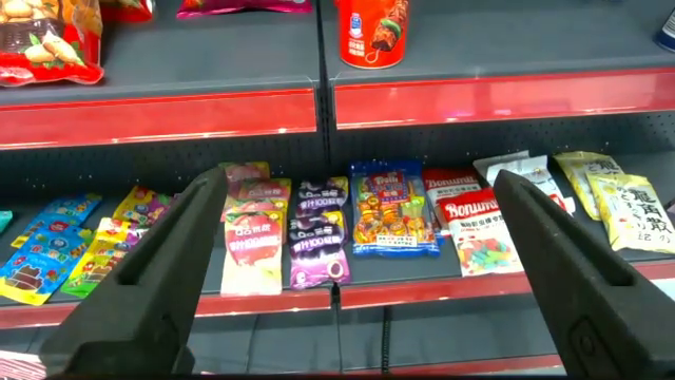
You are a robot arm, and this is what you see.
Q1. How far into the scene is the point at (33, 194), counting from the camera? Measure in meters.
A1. approximately 0.78 meters

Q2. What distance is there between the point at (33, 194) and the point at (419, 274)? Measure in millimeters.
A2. approximately 881 millimeters

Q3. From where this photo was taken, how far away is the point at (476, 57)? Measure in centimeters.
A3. approximately 32 centimeters

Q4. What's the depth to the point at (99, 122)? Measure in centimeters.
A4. approximately 31 centimeters

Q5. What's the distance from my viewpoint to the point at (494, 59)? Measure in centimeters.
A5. approximately 31 centimeters

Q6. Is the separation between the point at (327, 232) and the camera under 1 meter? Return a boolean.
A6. true

